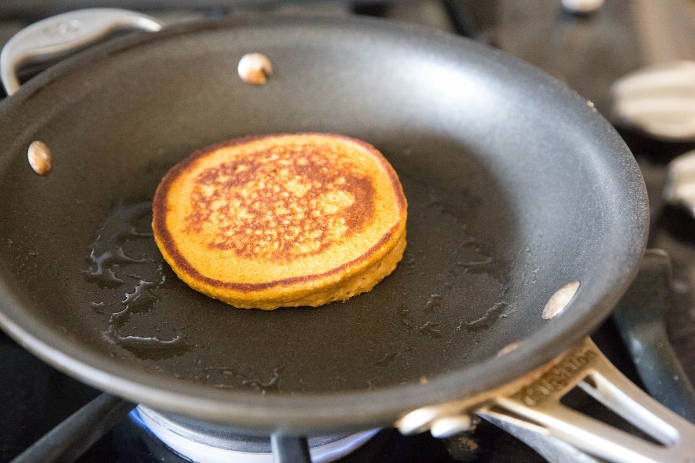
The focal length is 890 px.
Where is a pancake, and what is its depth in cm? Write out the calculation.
Location: (281, 221)
Endpoints: (152, 223), (404, 216)
Apparent size = √((404 - 152)² + (223 - 216)²) = 252 px
True size ≈ 11.5 cm
Distance from the camera = focal length × true size / apparent size = 890 × 11.5 / 252 = 40.6 cm
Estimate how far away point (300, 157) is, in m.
0.435
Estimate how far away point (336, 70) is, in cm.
47.6
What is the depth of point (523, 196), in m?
0.431
